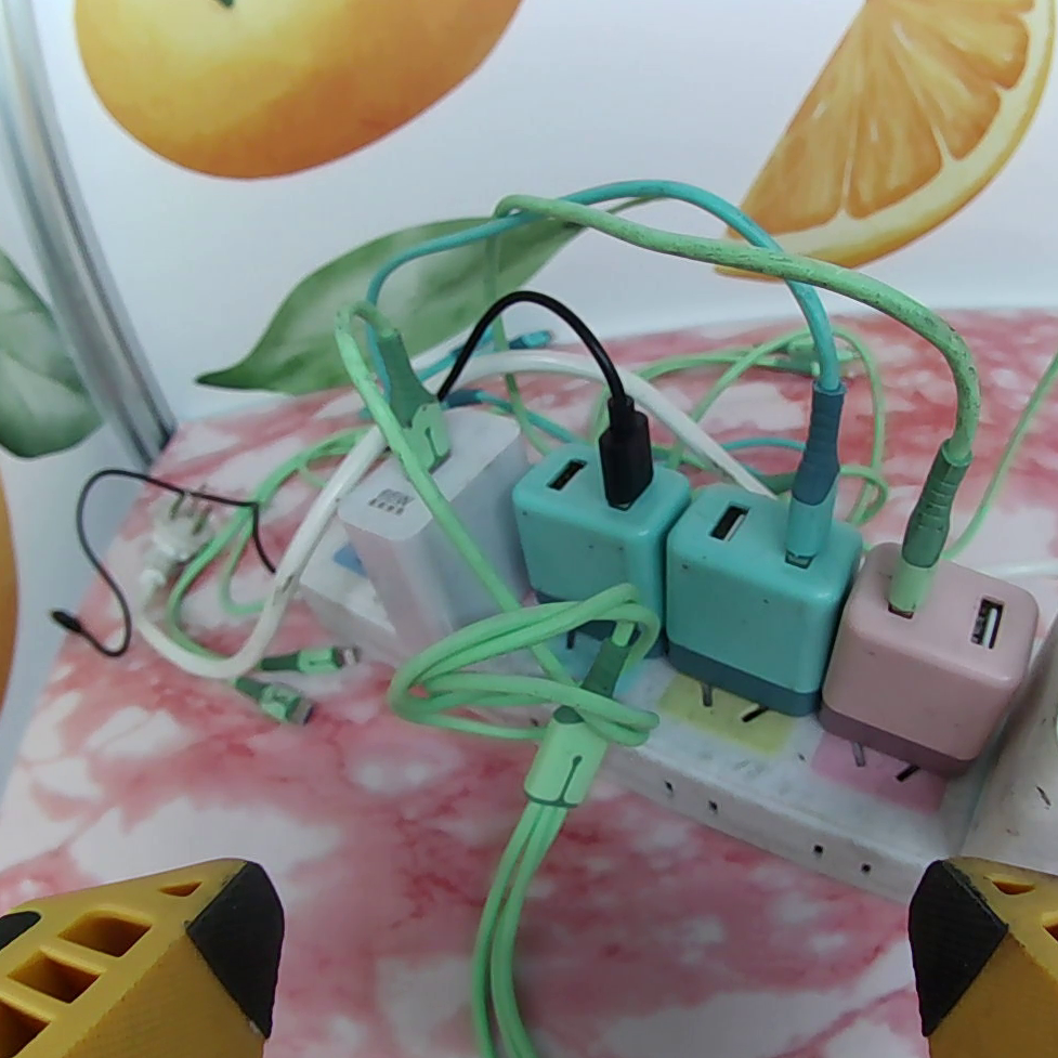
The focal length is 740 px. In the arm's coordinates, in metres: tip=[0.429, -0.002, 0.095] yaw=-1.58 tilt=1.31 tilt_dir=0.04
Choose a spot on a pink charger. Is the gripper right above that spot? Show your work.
Pink charger: at (921, 687)
Spot straight below the gripper: (618, 1011)
Offset right in the image ≈ 0.070 m
Offset up in the image ≈ 0.041 m
Image right, in the arm's axes = (cos(yaw), sin(yaw)) = (cos(-1.58), sin(-1.58)) = (-0.009, -1.000)
Image up, in the arm's axes = (-sin(yaw), cos(yaw)) = (1.000, -0.009)
Move = offset right * image right + offset up * image up = 0.070 * (-0.009, -1.000) + 0.041 * (1.000, -0.009) = (0.040, -0.070) m
New position = tip + move = (0.429, -0.002) + (0.040, -0.070) = (0.469, -0.072) m
Distance to move = sqrt(0.040^2 + (-0.070)^2) = 0.081 m
Lined up (within 0.02 m)? 0.081 >= 0.02, so no
